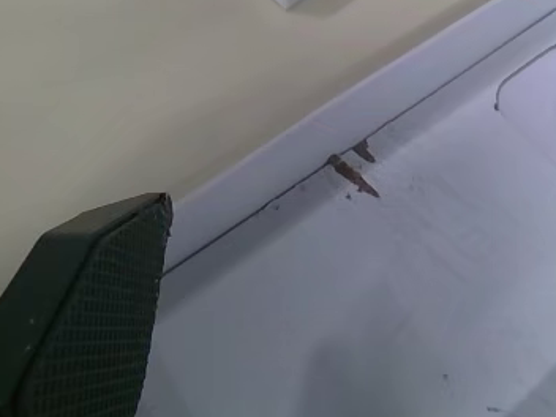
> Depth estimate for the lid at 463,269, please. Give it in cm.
15.8 centimeters
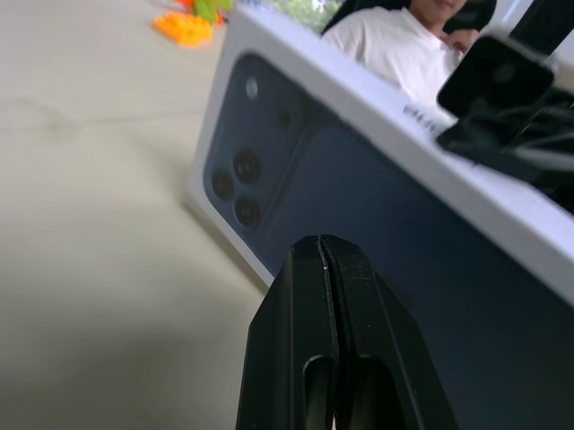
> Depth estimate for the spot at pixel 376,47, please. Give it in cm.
93.0 centimeters
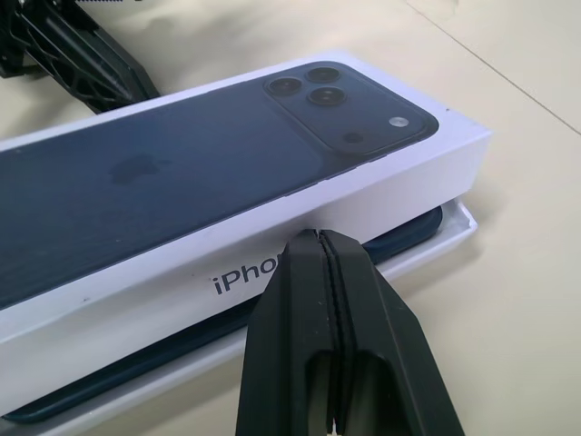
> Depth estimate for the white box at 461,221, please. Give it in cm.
13.3 centimeters
